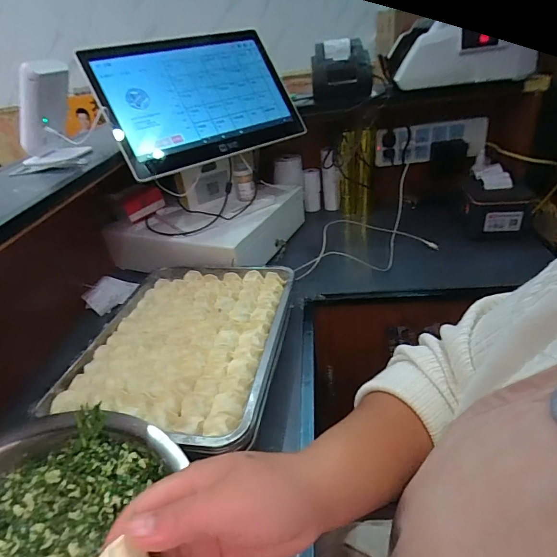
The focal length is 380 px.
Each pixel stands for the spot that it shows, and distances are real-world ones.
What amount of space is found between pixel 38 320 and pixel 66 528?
44.1 centimetres

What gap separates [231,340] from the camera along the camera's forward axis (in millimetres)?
576

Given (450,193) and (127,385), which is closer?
(127,385)

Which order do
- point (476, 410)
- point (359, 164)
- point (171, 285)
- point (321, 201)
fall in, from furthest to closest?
point (321, 201)
point (359, 164)
point (171, 285)
point (476, 410)

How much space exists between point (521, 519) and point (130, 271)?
0.880m

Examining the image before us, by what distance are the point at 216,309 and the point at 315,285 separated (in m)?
0.328

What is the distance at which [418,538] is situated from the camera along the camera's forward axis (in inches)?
8.77

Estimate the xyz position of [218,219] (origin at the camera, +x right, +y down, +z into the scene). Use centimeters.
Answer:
(-12.7, -12.4, 80.9)

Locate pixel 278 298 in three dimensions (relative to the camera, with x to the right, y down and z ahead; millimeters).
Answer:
(0, 36, 669)

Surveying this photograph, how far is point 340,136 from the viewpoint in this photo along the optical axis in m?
0.958

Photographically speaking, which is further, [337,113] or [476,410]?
[337,113]

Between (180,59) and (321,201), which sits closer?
(180,59)

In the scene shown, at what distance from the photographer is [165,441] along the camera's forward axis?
39.2cm

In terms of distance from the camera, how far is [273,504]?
0.207m

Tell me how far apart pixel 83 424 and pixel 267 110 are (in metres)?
0.672

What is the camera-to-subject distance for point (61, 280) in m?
0.763

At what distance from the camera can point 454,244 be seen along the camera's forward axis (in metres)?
0.847

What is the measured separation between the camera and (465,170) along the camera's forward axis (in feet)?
3.327

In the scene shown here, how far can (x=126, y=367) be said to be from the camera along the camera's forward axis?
544mm

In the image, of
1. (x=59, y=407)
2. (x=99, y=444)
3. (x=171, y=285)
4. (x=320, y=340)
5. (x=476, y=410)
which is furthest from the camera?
(x=320, y=340)

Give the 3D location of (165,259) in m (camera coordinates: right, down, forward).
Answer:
(-0.247, -0.042, 0.841)

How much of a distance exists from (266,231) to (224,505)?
709 mm

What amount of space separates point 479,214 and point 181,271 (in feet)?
2.128
